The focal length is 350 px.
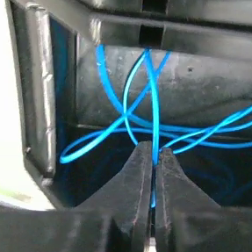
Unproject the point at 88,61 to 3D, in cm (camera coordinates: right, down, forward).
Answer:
(-2.1, -3.6, 19.2)

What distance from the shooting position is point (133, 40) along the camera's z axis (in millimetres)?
98

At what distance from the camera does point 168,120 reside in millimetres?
219

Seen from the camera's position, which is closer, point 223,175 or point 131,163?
point 131,163

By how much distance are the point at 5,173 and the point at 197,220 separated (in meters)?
0.243

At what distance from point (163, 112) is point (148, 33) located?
0.389ft

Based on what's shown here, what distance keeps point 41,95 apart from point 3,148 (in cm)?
9.9

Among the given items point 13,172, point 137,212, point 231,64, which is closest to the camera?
point 137,212

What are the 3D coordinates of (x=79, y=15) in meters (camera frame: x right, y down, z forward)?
(-0.013, -0.032, 0.099)

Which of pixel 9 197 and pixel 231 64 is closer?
pixel 231 64

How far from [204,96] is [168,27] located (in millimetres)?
118

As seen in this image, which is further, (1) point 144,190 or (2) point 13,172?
(2) point 13,172

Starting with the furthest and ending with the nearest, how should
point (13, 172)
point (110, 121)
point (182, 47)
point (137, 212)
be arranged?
point (13, 172), point (110, 121), point (182, 47), point (137, 212)

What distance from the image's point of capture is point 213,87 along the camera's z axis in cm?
20.2

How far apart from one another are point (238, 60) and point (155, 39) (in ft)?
0.086

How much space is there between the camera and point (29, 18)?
136 millimetres

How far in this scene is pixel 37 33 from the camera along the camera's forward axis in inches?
5.42

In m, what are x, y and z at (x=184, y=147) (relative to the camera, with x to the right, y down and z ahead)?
(0.037, 0.013, 0.215)

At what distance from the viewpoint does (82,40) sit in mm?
184

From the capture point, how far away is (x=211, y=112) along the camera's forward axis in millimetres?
214

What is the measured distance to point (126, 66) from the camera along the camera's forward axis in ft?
0.635

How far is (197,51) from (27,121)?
0.351 ft

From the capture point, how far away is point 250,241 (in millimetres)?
32
